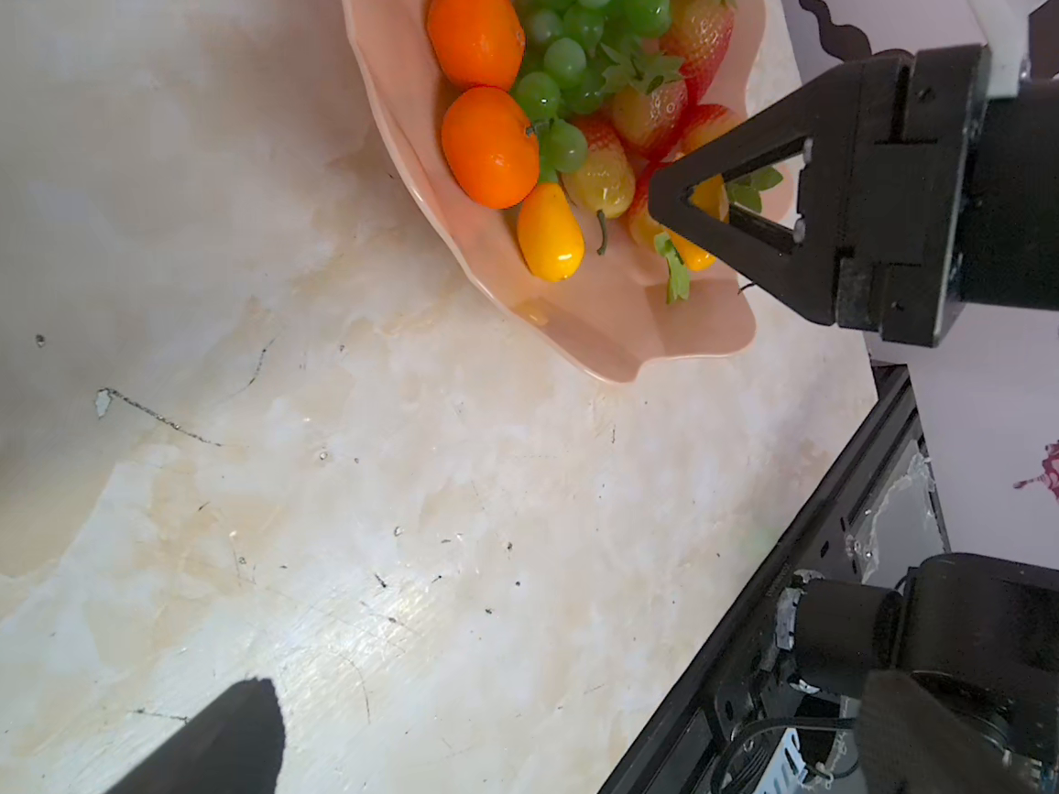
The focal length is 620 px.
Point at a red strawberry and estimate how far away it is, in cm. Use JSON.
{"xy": [600, 188], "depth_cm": 27.8}
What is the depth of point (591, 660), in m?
0.29
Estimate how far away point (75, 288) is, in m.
0.17
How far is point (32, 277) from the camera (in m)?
0.16
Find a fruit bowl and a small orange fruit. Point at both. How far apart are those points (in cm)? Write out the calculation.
Fruit bowl: pixel (606, 317), depth ≈ 26.7 cm
Small orange fruit: pixel (491, 153), depth ≈ 23.1 cm
Difference in the image plane ≈ 7.1 cm
Depth difference = 26.7 - 23.1 = 3.6 cm
Total distance = sqrt(difference in the image plane^2 + depth difference^2) = sqrt(7.1^2 + 3.6^2) = 8.0 cm
